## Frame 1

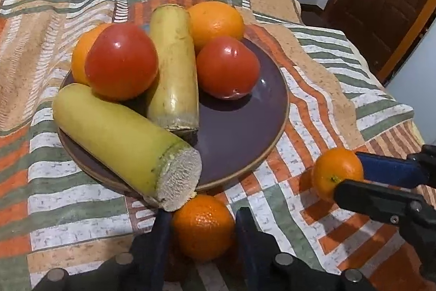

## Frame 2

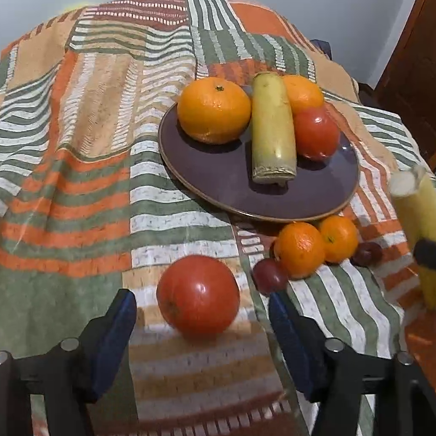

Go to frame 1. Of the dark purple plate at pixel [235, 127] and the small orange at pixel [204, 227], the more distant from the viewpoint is the dark purple plate.
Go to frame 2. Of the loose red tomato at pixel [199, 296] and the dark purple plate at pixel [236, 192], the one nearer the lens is the loose red tomato.
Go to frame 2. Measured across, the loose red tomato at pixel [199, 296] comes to 4 cm.
